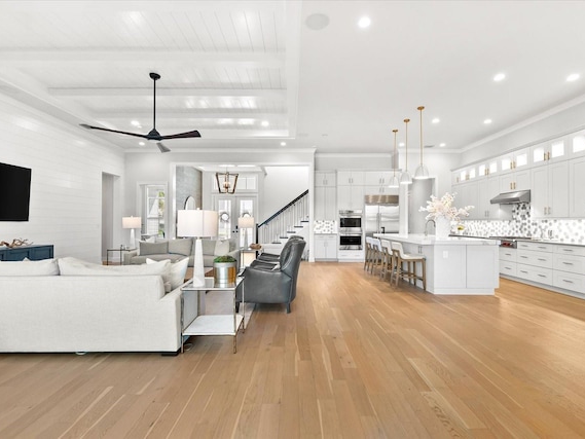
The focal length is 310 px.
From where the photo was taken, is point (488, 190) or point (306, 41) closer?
point (306, 41)

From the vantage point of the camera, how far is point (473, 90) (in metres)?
5.07

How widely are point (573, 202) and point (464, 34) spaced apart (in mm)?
3593

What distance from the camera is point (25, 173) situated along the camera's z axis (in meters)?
5.55

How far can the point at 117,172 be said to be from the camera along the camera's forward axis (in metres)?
8.76

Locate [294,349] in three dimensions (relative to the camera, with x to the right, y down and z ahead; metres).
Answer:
(0.02, 1.22, 2.96)

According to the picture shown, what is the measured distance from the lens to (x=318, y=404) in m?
2.04

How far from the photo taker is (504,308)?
4195mm

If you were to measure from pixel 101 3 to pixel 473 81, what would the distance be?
195 inches

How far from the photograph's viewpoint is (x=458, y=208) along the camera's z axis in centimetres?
851

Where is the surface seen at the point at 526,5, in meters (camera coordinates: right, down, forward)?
(2.34, -2.13, 3.04)

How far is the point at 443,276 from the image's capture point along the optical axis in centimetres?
507

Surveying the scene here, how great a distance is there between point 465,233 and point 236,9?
809 cm

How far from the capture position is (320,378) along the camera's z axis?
2376 millimetres

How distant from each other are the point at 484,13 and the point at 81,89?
600 centimetres

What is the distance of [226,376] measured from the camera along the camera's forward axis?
2445mm

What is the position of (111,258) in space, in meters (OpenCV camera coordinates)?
(-5.06, 1.10, 8.97)

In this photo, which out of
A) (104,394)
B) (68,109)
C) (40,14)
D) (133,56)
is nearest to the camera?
(104,394)

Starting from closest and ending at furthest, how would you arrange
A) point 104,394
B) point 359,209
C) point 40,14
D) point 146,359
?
1. point 104,394
2. point 146,359
3. point 40,14
4. point 359,209

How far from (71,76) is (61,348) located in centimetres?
421

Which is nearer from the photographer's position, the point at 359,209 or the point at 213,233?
the point at 213,233

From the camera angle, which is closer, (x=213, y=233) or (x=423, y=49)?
(x=213, y=233)

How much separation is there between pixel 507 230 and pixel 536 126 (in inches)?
89.9
